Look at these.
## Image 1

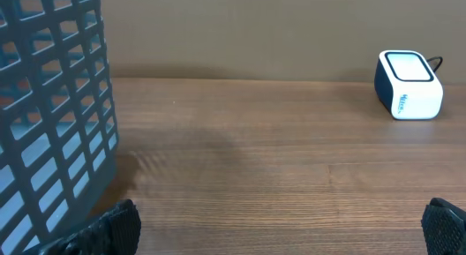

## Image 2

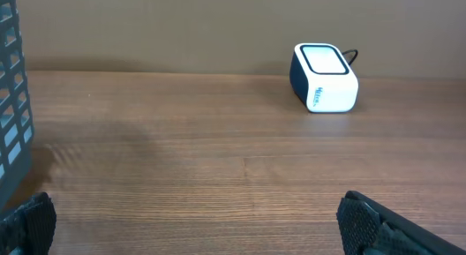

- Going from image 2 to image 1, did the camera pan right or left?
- Left
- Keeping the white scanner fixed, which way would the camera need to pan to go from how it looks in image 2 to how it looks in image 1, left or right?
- Left
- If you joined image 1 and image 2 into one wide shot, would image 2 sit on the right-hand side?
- Yes
